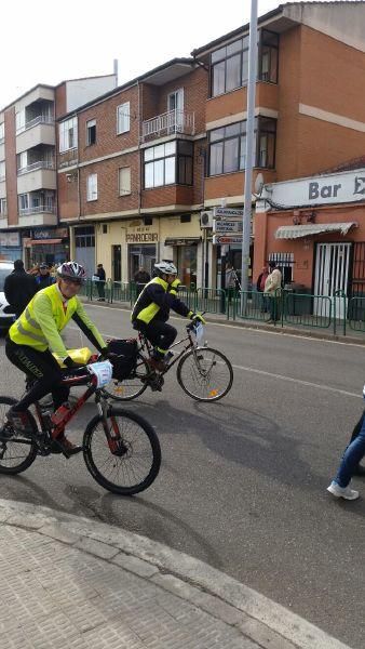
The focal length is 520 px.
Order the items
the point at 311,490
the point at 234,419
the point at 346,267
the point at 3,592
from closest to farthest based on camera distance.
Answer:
the point at 3,592
the point at 311,490
the point at 234,419
the point at 346,267

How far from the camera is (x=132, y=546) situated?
10.5 feet

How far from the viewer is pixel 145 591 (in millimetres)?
2721

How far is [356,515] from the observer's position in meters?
3.68

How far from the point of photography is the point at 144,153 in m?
25.9

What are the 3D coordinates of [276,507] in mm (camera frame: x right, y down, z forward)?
(684, 1325, 3795)

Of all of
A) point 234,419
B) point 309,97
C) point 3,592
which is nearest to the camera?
point 3,592

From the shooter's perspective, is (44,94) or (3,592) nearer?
(3,592)

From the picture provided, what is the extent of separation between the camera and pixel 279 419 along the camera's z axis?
19.1 feet

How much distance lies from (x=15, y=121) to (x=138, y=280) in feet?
89.7

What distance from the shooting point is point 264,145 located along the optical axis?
65.1 feet

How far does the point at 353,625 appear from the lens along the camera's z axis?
102 inches

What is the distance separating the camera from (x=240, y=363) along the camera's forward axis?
895 centimetres

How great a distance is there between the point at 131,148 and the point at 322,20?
1102cm

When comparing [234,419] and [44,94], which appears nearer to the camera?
[234,419]

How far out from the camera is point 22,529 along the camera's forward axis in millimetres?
3326

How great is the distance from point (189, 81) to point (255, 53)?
1000 cm

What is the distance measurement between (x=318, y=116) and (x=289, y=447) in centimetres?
1794

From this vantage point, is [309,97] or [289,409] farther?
[309,97]

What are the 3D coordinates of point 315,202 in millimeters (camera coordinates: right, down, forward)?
(4260, -3880, 16750)

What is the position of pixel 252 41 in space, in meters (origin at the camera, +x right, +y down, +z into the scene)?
(1.95, -7.93, 14.72)

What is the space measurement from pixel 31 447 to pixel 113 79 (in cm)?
3861

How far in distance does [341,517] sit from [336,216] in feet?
45.2
